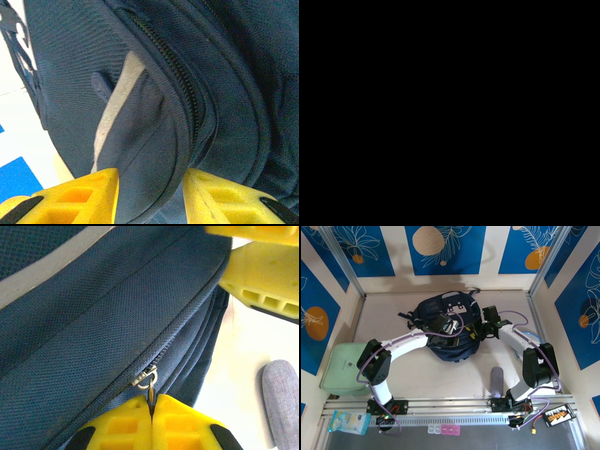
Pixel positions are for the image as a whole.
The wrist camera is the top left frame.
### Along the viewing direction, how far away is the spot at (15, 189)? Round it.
The camera is 0.62 m from the spot at (15, 189).

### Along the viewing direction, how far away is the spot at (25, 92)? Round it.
The camera is 0.74 m from the spot at (25, 92).

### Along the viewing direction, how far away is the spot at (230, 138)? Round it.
The camera is 0.10 m from the spot at (230, 138).

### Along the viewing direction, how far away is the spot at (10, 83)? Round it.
The camera is 0.66 m from the spot at (10, 83).

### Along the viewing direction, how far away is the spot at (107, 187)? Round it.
The camera is 0.07 m from the spot at (107, 187).

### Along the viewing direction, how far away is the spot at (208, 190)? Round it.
The camera is 0.07 m from the spot at (208, 190).

